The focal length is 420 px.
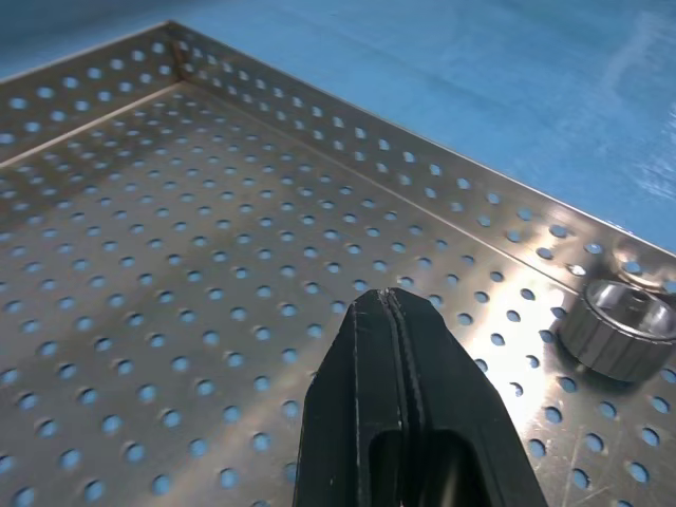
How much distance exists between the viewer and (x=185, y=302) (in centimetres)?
19.5

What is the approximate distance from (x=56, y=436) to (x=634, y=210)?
0.30 m

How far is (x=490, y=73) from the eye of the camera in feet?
1.14

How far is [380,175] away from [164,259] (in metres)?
0.12

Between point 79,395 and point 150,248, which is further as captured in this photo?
point 150,248

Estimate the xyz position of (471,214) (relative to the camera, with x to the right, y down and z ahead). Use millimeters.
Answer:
(70, -19, 212)

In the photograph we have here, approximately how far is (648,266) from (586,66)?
0.876 feet

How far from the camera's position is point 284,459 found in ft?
0.49

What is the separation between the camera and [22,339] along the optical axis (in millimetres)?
183

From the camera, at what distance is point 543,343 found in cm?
17.9

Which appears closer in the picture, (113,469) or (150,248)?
(113,469)

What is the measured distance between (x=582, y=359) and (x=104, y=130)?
296mm

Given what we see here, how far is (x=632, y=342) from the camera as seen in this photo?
0.483 ft

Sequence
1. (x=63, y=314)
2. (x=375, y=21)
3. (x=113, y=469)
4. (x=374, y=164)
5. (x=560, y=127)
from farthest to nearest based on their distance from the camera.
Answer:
(x=375, y=21)
(x=560, y=127)
(x=374, y=164)
(x=63, y=314)
(x=113, y=469)

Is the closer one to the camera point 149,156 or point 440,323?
point 440,323

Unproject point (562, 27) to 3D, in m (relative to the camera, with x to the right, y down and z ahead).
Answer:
(0.226, -0.221, 0.409)

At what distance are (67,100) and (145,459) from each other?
21.9 centimetres

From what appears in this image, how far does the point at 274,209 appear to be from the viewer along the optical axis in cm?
23.6

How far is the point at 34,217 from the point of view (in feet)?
0.74

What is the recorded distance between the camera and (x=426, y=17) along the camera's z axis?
427 mm

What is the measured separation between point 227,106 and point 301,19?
188 mm

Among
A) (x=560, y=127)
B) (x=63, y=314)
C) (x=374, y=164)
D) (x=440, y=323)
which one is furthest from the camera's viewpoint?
(x=560, y=127)

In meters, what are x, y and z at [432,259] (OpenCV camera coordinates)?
(0.050, 0.003, 0.212)
